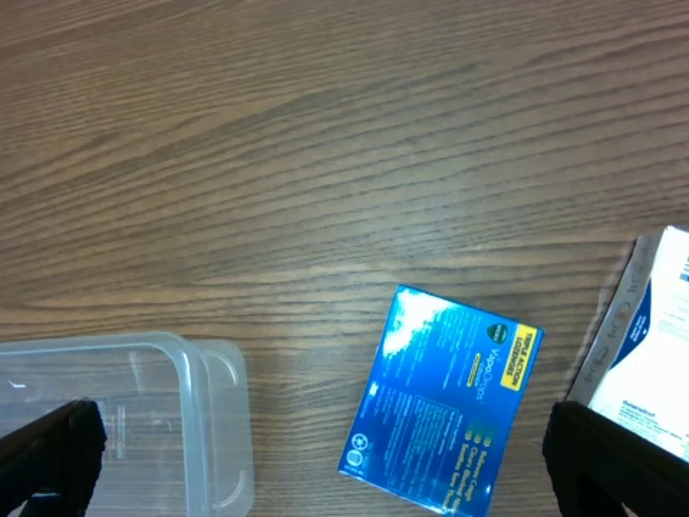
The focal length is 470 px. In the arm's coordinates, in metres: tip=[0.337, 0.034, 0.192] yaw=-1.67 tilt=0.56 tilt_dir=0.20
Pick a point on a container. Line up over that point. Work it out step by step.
Container: pixel (164, 381)
Going straight down, the gripper lands at: (373, 351)
Gap right in the picture ~ -0.145 m
Gap up in the picture ~ -0.027 m
Picture right, in the arm's axes = (cos(yaw), sin(yaw)) = (cos(-1.67), sin(-1.67)) = (-0.099, -0.995)
Picture up, in the arm's axes = (-sin(yaw), cos(yaw)) = (0.995, -0.099)
Move = gap right * picture right + gap up * picture up = -0.145 * (-0.099, -0.995) + (-0.027) * (0.995, -0.099) = (-0.013, 0.147) m
Goal = tip + move = (0.337, 0.034) + (-0.013, 0.147) = (0.324, 0.181) m
Length of the move = sqrt((-0.013)**2 + 0.147**2) = 0.148 m
Already lined up (within 0.02 m)? 0.148 >= 0.02, so no
